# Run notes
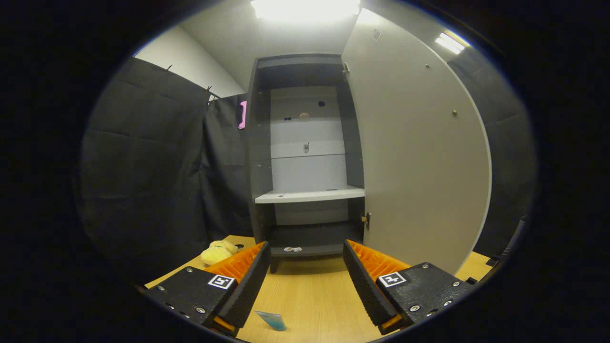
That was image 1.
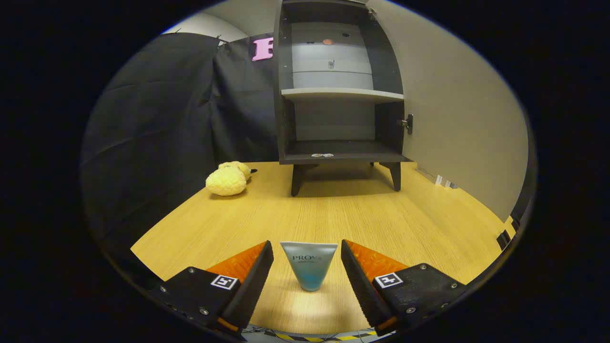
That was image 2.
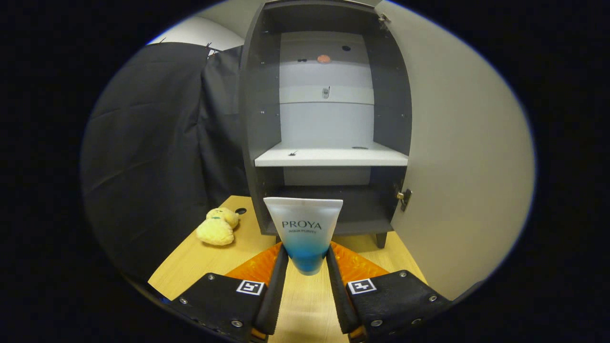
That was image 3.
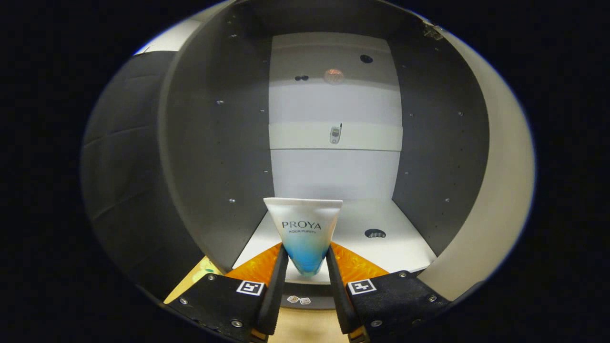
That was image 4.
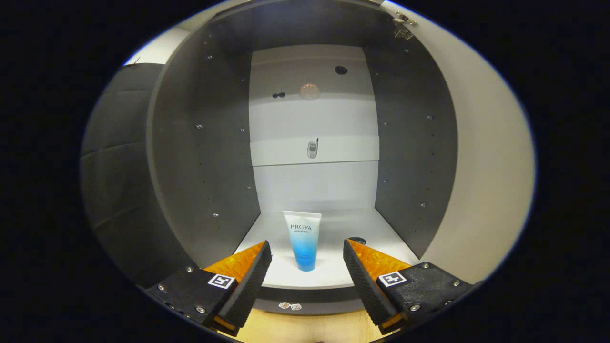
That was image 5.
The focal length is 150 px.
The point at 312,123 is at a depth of 13.8 inches.
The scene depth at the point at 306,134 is 14.1 inches.
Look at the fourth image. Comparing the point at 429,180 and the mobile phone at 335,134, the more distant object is the mobile phone at 335,134.
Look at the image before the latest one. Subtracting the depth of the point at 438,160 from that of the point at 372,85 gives 3.8 inches.
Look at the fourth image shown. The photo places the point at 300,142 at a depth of 13.9 inches.
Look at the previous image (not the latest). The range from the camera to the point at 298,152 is 14.3 inches.
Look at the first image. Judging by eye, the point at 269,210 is 22.1 inches from the camera.
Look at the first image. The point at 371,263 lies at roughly 3.6 inches from the camera.
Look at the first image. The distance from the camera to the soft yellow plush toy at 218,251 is 15.9 inches.
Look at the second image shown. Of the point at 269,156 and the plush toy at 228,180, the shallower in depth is the plush toy at 228,180.
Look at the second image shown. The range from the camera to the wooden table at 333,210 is 14.1 inches.
